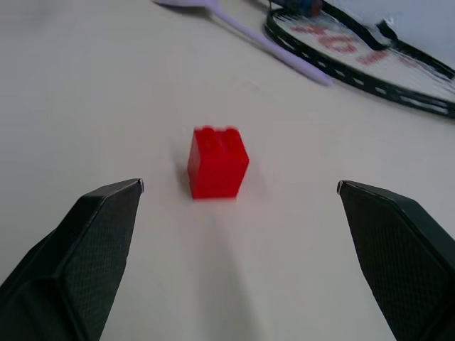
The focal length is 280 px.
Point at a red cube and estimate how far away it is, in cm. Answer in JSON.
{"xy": [217, 162], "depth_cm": 17.0}
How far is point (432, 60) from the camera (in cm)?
56.6
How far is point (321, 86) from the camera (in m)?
0.373
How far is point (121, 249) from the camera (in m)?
0.081
